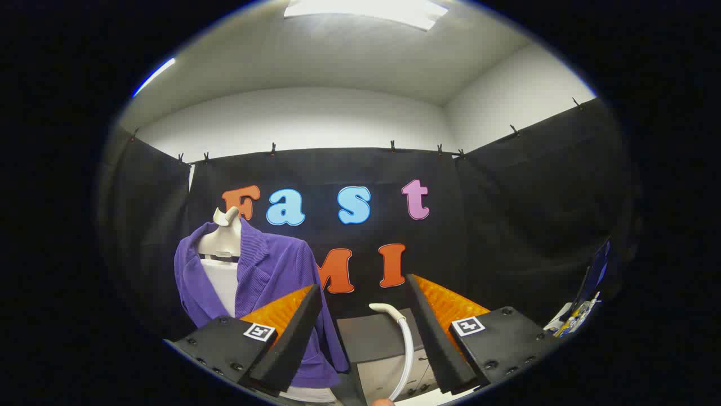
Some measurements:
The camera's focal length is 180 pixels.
### How far is the white curved tube seen at (406, 337) from where the picture was taken? In centimeters, please. Number only.
43.8

### Quick one: the grey boxy stand seen at (372, 338) or the pale dress form seen at (221, 239), which is farther out from the camera?
grey boxy stand

### How far is the point at (385, 245) from me, looking through this camera? In centimeters, please. Number only.
106.7

### please estimate depth for the purple ribbed jacket seen at (270, 282)
In centimeters, please. Number only.
32.9

### Guess how far the point at (401, 206) is from the lens. In centimeters, please. Number only.
113.0

### Checking: how far is the point at (399, 171) from my camera right now? In centimeters, please. Number only.
119.3

### How far into the scene is the point at (489, 294), counting from the camera? In centimeters, please. Number only.
92.7

### What's the camera depth reading for the point at (409, 98)? In centimeters, please. Number only.
166.9

